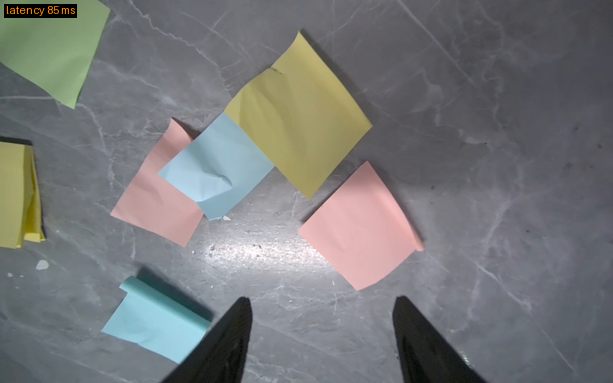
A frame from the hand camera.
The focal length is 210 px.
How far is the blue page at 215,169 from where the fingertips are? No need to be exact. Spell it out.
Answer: One hundred sixteen millimetres.
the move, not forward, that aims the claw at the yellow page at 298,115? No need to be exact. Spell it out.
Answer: Fourteen millimetres to the left and sixty-two millimetres up.
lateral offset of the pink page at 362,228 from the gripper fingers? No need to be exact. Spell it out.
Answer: Thirty-five millimetres to the right.
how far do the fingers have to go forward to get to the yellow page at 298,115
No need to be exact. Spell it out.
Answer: Ninety-one millimetres.
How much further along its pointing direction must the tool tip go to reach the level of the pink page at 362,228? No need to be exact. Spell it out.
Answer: Seventy-four millimetres.
